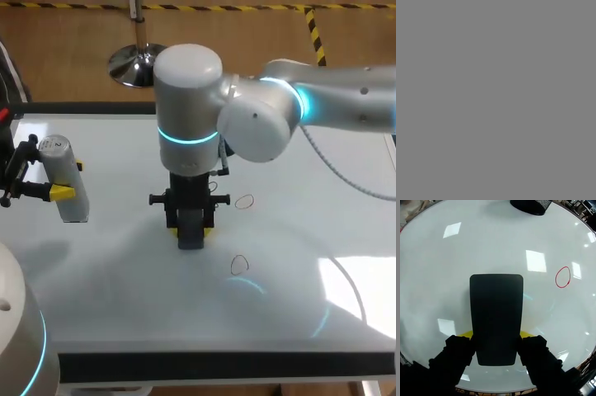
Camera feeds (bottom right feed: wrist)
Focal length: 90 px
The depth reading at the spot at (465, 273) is 4.2 inches.
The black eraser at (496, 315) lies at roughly 3.2 inches from the camera.
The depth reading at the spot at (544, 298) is 4.4 inches.
